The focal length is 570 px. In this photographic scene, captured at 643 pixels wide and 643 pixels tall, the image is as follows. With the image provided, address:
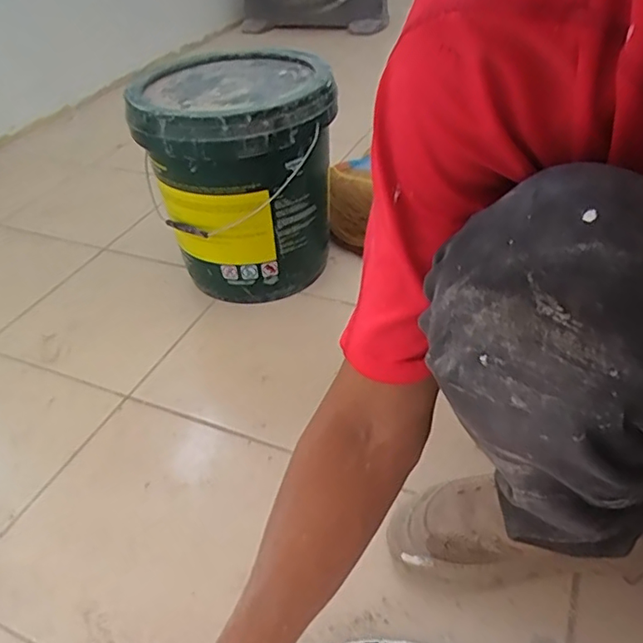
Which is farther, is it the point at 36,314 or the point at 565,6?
the point at 36,314

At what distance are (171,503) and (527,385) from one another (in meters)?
0.566

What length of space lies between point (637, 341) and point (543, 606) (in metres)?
0.464

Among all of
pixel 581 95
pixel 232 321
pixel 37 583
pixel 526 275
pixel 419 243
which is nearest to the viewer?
pixel 526 275

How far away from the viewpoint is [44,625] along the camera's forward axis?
57.2 cm

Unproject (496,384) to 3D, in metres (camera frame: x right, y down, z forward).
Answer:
(0.070, 0.025, 0.228)

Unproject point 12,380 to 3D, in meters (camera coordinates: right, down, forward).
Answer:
(-0.474, 0.091, 0.869)

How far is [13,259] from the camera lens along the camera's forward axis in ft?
3.792

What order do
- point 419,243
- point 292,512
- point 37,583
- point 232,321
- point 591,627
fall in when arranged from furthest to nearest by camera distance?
point 232,321 > point 37,583 > point 591,627 > point 292,512 > point 419,243

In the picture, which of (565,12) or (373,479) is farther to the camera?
(373,479)

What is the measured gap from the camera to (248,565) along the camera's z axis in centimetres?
60.4

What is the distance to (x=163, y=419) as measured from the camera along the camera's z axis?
2.527 ft

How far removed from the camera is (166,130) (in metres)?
0.736

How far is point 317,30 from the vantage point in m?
2.194

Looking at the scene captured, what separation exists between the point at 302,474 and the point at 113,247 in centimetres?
86.4

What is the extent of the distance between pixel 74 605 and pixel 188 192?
0.536 m

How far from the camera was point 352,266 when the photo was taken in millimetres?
1000

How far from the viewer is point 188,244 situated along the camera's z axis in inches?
35.31

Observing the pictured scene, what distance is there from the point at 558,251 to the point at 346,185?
3.216 feet

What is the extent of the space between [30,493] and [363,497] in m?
0.500

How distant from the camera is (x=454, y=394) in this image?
0.256 metres

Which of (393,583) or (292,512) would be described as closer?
(292,512)

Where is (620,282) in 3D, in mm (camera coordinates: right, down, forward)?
(103, -13, 195)
